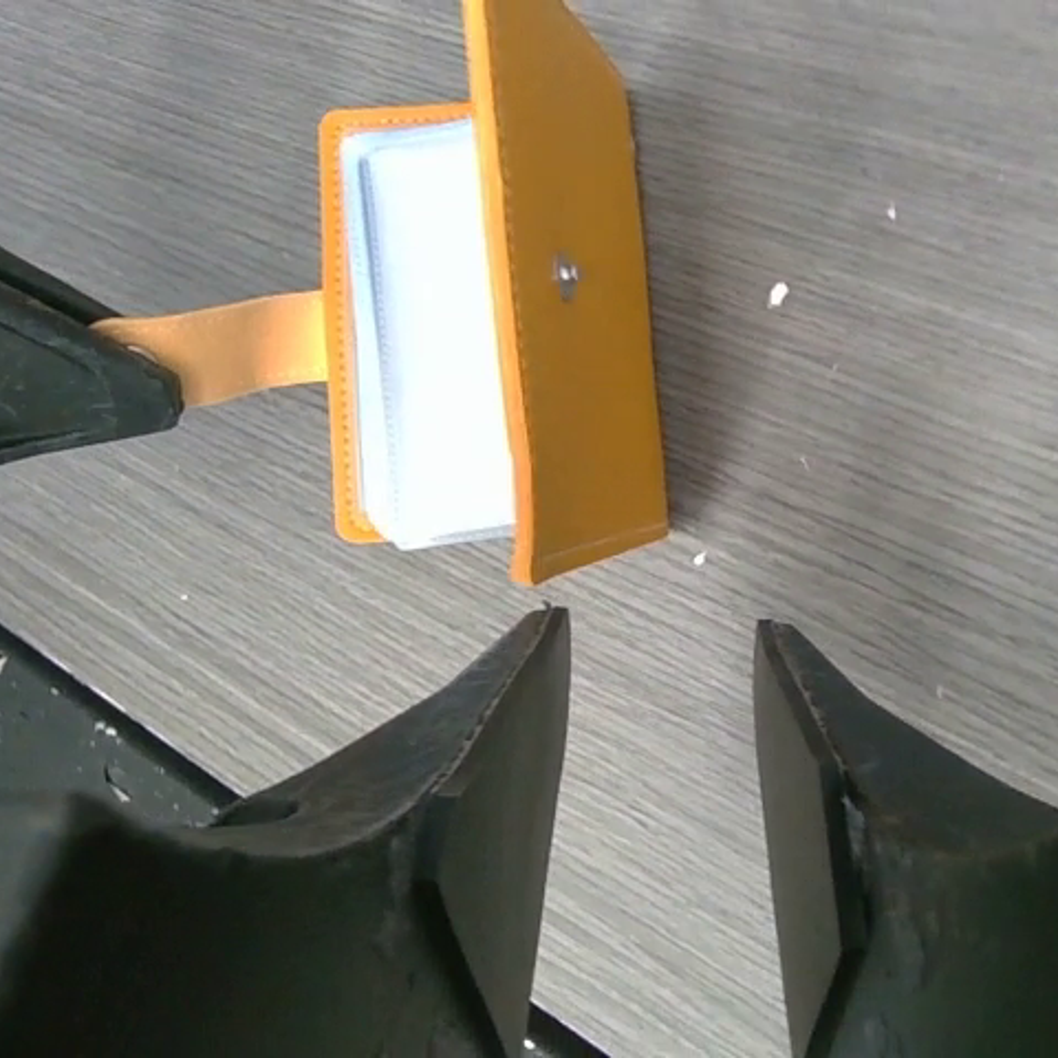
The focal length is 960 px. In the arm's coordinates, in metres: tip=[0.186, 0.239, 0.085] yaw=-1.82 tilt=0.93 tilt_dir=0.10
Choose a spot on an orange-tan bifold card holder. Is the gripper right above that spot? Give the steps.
Orange-tan bifold card holder: pixel (512, 155)
Where the gripper would land: (788, 600)
Error right in the image: about -0.024 m
Error up in the image: about 0.078 m
Image right, in the arm's axes = (cos(yaw), sin(yaw)) = (cos(-1.82), sin(-1.82)) = (-0.247, -0.969)
Image up, in the arm's axes = (-sin(yaw), cos(yaw)) = (0.969, -0.247)
Move = error right * image right + error up * image up = -0.024 * (-0.247, -0.969) + 0.078 * (0.969, -0.247) = (0.082, 0.004) m
New position = tip + move = (0.186, 0.239) + (0.082, 0.004) = (0.268, 0.243) m
Distance to move = sqrt(0.082^2 + 0.004^2) = 0.082 m
Lined up (within 0.02 m)? 0.082 >= 0.02, so no
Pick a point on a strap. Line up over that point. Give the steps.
Strap: pixel (241, 347)
Where the gripper would land: (788, 600)
Error right in the image: about -0.110 m
Error up in the image: about 0.056 m
Image right, in the arm's axes = (cos(yaw), sin(yaw)) = (cos(-1.82), sin(-1.82)) = (-0.247, -0.969)
Image up, in the arm's axes = (-sin(yaw), cos(yaw)) = (0.969, -0.247)
Move = error right * image right + error up * image up = -0.110 * (-0.247, -0.969) + 0.056 * (0.969, -0.247) = (0.081, 0.093) m
New position = tip + move = (0.186, 0.239) + (0.081, 0.093) = (0.267, 0.332) m
Distance to move = sqrt(0.081^2 + 0.093^2) = 0.123 m
Lined up before the move (within 0.02 m)? 0.123 >= 0.02, so no
